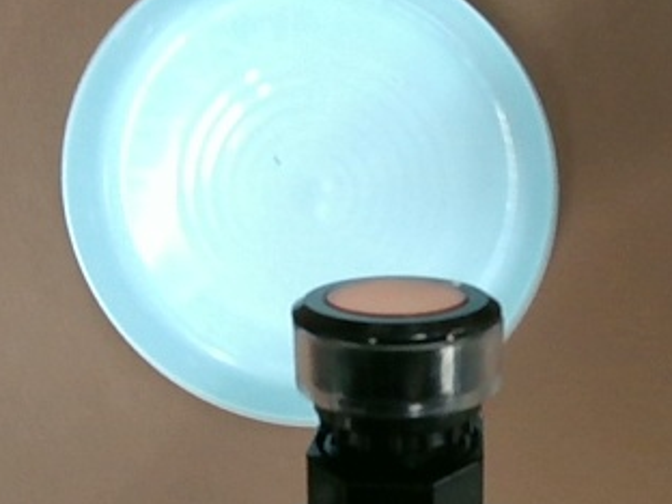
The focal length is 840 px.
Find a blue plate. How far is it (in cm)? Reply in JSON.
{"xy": [302, 117], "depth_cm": 32.0}
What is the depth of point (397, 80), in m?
0.318
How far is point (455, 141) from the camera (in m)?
0.325
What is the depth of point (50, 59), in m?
0.313
